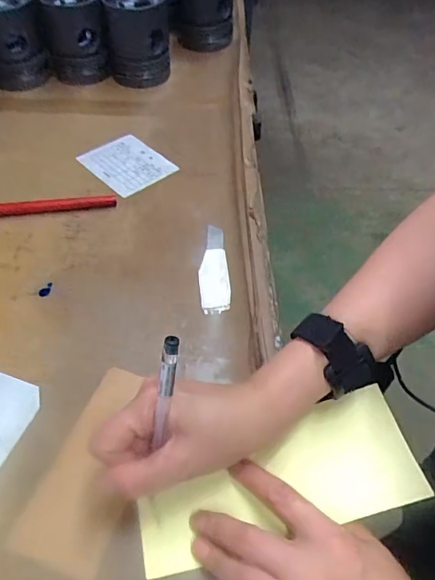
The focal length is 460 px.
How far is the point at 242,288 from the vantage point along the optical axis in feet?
1.466

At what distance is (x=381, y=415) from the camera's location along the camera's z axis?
0.335 metres

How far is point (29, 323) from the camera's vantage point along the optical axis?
422mm

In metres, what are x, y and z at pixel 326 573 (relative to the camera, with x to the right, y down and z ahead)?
(0.062, 0.162, 0.267)

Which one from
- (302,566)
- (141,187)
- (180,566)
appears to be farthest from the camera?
(141,187)

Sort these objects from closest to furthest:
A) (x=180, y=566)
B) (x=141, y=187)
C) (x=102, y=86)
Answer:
(x=180, y=566) → (x=141, y=187) → (x=102, y=86)

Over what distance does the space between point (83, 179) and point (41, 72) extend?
299 mm

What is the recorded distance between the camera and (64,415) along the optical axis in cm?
36.4

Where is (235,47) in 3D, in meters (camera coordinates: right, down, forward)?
(0.033, -0.443, 0.846)

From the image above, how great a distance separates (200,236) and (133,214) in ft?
0.284

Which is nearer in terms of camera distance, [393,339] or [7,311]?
[393,339]

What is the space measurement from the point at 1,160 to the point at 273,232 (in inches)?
59.48

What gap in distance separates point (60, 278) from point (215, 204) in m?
0.192

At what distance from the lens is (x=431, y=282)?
1.051 feet

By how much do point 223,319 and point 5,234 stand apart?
262 mm

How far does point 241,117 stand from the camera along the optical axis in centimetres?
66.7

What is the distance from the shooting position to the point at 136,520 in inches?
12.33

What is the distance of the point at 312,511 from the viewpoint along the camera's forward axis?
0.966 feet

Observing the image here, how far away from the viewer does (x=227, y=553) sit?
11.02 inches

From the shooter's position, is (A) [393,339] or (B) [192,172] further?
(B) [192,172]

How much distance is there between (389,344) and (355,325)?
0.100 ft

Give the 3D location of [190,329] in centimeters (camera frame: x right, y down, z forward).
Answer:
(-2.4, 3.6, 42.1)

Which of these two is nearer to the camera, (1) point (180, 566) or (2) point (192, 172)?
(1) point (180, 566)
